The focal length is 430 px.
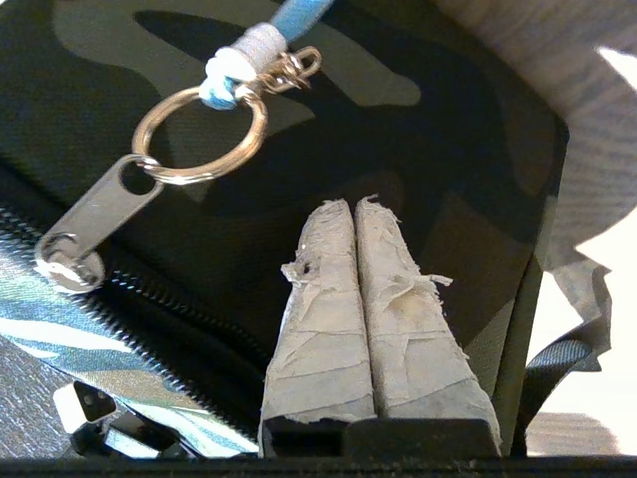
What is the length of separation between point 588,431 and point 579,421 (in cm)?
1.4

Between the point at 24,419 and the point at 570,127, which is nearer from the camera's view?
the point at 570,127

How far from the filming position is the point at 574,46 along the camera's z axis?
0.560ft

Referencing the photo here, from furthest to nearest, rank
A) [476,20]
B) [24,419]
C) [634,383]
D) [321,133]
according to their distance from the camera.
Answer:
[24,419], [634,383], [476,20], [321,133]

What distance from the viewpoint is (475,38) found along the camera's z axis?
187 mm

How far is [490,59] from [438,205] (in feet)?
0.253

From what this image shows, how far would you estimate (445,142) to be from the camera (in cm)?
17.2

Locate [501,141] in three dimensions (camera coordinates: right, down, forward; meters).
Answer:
(0.079, -0.042, 0.184)

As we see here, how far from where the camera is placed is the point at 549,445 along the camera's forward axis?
1.254ft

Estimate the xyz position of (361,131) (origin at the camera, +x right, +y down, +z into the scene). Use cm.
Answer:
(1.6, -3.9, 15.4)

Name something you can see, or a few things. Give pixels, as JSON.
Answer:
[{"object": "zipper", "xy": [154, 298]}]

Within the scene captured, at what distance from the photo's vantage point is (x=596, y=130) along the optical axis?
18.7 cm

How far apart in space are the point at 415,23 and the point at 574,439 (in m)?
0.363

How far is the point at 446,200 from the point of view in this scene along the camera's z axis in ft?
0.541

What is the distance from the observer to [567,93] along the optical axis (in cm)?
18.3

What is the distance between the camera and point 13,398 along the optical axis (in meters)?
0.566

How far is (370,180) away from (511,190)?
0.068 metres

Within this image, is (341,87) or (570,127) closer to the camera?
(341,87)
